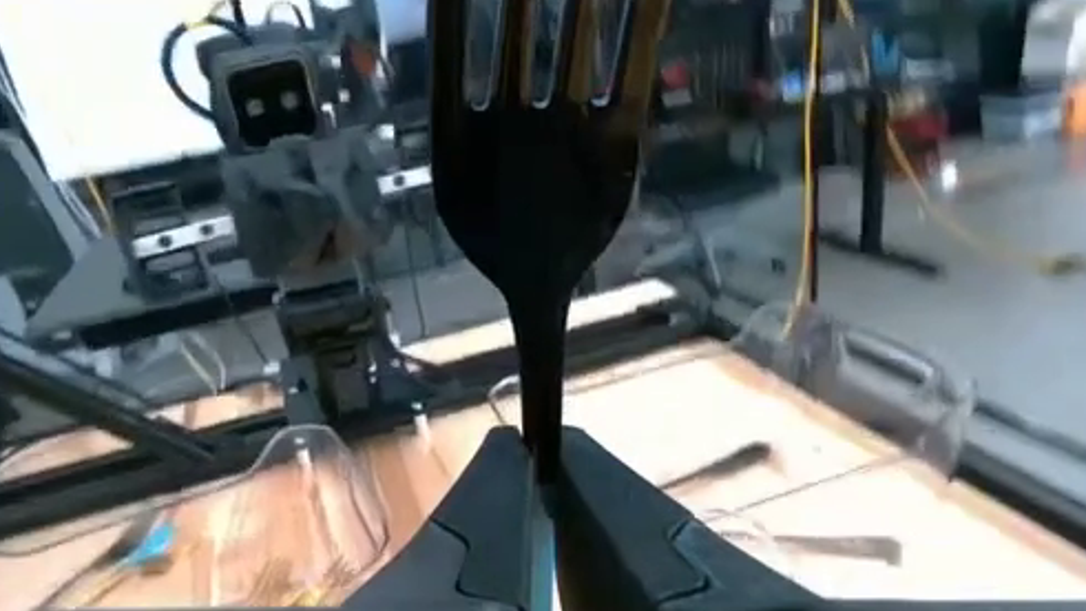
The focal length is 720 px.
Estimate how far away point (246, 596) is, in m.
0.482
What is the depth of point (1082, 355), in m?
2.222
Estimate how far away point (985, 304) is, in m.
2.634
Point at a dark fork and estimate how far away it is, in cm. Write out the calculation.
Position in the image: (536, 158)
Edge pixels: (434, 171), (624, 210)
Span in pixels = √((624 - 434)² + (210 - 171)²) = 194 px
True span ≈ 2.7 cm
Depth = focal length · true span / span in pixels = 720 · 2.7 / 194 = 10.0 cm
